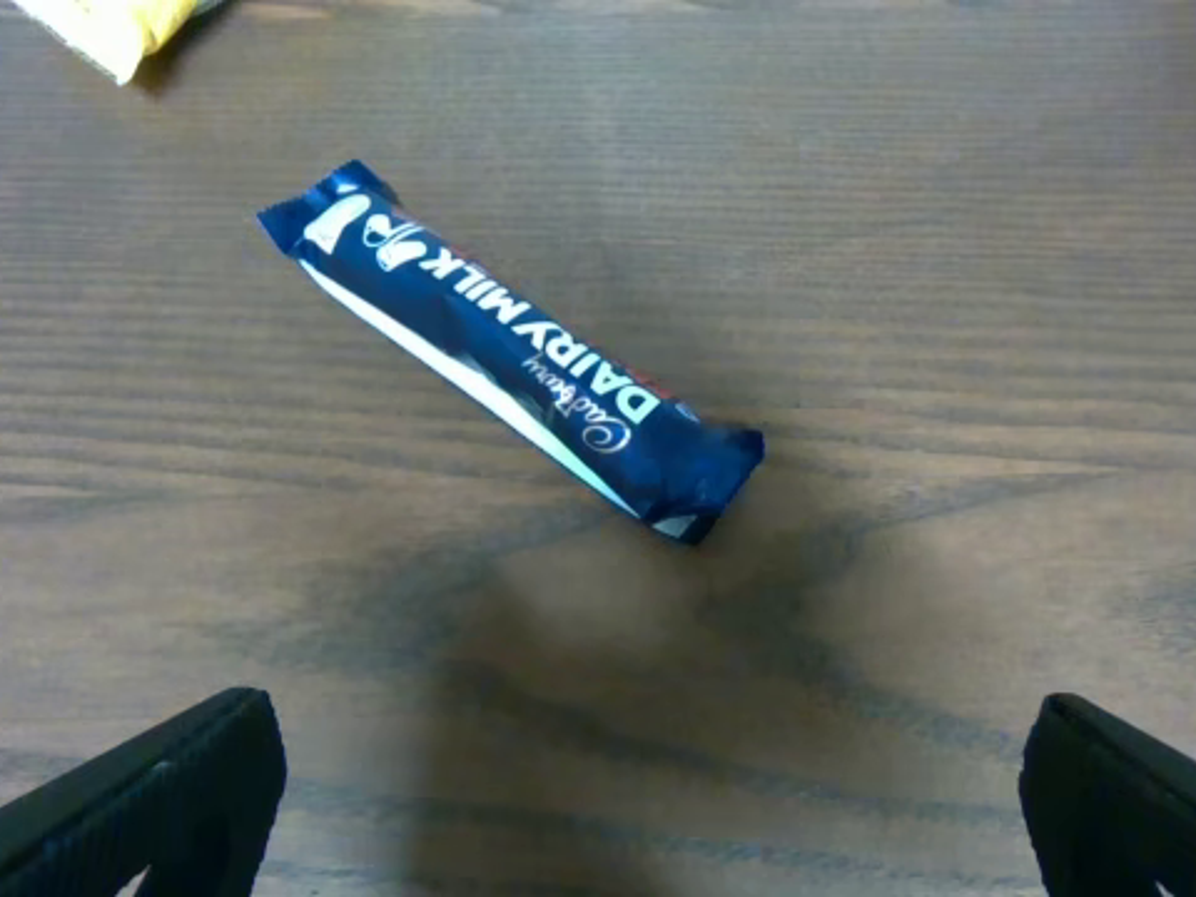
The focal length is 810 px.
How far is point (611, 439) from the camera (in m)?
0.192
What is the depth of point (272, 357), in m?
0.226
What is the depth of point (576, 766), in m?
0.184
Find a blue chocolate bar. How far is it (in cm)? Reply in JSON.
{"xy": [666, 462], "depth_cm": 19.1}
